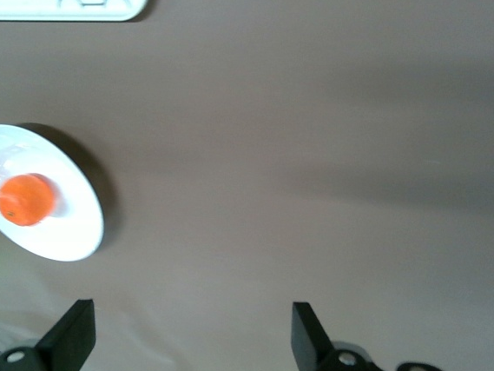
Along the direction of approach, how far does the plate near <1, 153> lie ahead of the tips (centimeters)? 31.6
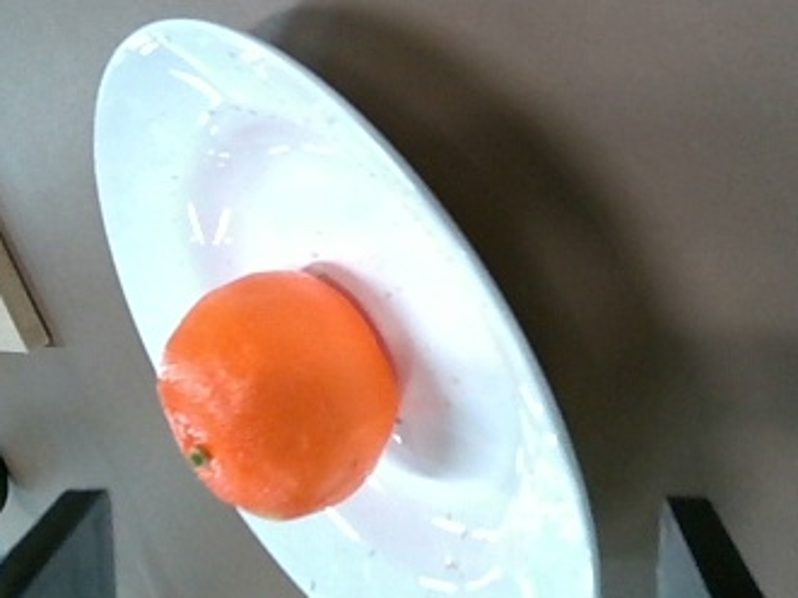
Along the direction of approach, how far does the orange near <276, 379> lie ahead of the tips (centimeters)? 9.1
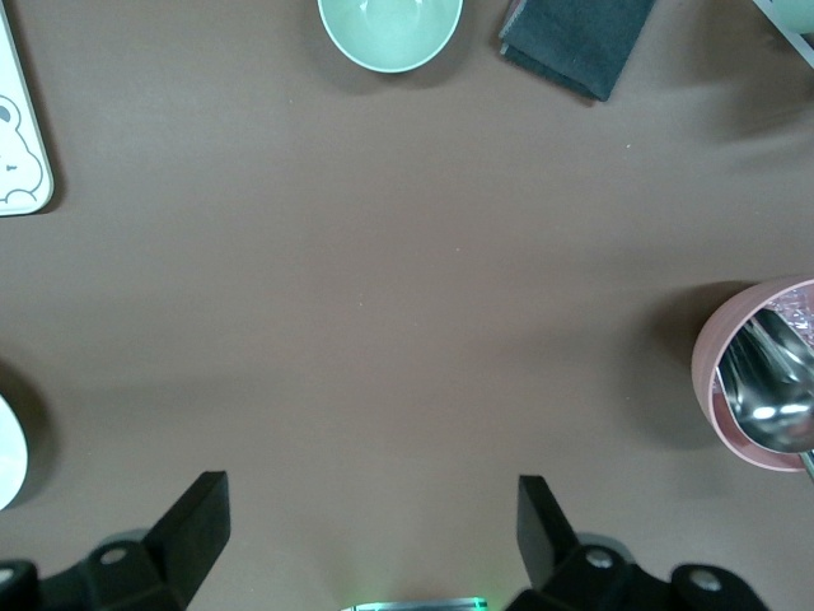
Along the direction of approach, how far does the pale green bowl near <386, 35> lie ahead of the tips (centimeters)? 32.0
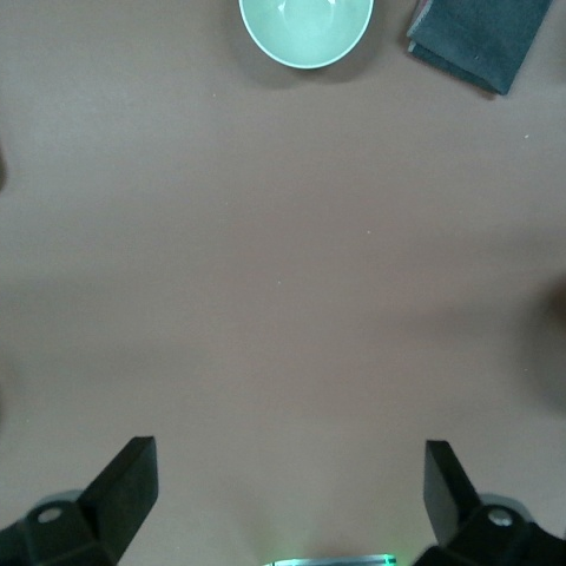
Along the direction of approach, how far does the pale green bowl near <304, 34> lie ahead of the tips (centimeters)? 32.2
